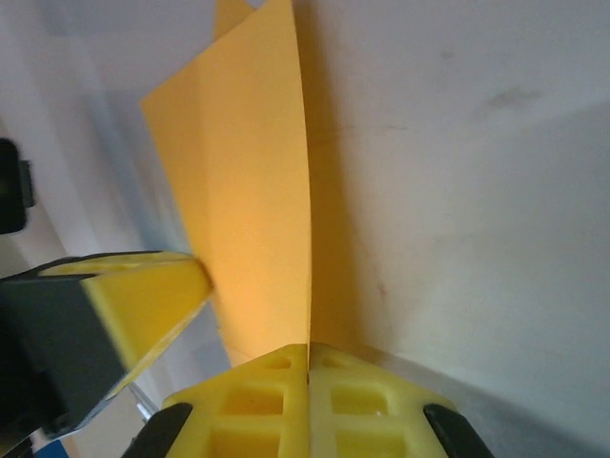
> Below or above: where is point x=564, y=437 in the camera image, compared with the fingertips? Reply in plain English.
In the camera image, point x=564, y=437 is below the fingertips.
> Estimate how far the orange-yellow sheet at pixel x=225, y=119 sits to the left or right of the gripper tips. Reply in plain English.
The side offset from the fingertips to the orange-yellow sheet at pixel x=225, y=119 works out to 23 millimetres left.
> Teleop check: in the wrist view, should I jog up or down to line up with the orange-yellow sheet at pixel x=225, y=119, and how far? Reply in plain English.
In the gripper frame, the vertical correction needed to align with the orange-yellow sheet at pixel x=225, y=119 is 53 millimetres up.
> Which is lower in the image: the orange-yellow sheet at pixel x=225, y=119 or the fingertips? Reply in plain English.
In the image, the fingertips appear lower than the orange-yellow sheet at pixel x=225, y=119.
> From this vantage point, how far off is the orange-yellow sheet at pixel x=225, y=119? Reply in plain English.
The camera sees the orange-yellow sheet at pixel x=225, y=119 at a depth of 101 millimetres.
